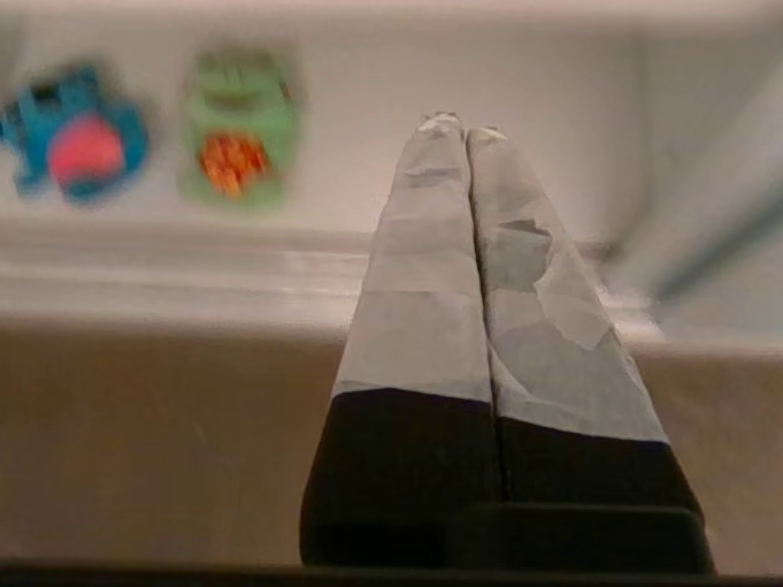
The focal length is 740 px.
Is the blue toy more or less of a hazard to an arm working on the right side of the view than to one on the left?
less

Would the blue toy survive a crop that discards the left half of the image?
no

